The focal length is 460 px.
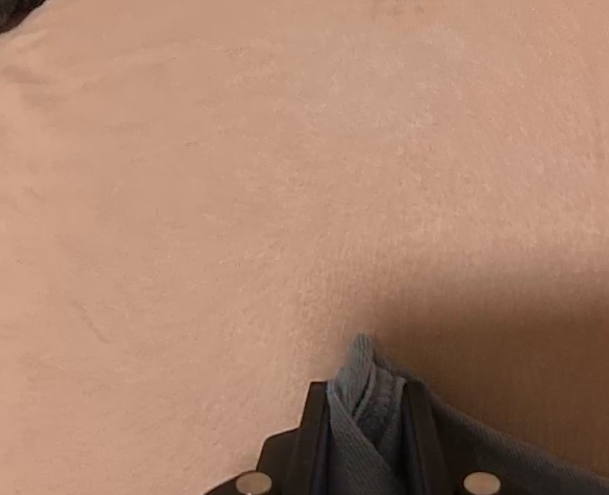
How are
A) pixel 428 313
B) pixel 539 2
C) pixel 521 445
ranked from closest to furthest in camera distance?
pixel 521 445 → pixel 428 313 → pixel 539 2

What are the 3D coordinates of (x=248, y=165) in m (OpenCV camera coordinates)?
(-0.017, -0.025, 0.139)

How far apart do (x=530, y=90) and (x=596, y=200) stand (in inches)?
1.52

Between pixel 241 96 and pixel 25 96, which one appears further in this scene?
pixel 25 96

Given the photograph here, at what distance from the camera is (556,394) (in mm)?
86

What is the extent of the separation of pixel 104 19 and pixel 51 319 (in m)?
0.173

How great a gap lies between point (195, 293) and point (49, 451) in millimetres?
79

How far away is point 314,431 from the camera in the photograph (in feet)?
0.287

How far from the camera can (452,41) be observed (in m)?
0.132

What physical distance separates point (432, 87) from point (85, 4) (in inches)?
9.68

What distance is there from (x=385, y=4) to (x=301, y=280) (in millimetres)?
105

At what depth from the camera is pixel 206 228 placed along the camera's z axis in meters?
0.135

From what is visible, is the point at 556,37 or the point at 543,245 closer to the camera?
the point at 543,245

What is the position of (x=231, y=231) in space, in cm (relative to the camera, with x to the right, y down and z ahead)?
(-2.1, -0.5, 13.1)

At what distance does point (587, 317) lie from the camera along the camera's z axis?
0.090 meters

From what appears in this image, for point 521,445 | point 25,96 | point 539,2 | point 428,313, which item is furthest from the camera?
point 25,96

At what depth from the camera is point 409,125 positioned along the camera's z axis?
125 millimetres

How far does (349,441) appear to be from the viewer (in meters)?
0.092

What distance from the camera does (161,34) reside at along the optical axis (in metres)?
0.190

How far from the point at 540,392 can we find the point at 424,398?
26mm

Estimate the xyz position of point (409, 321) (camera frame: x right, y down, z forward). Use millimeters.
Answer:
(24, 17, 104)

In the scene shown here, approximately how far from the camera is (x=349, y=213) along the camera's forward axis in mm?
120

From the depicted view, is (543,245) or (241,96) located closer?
(543,245)
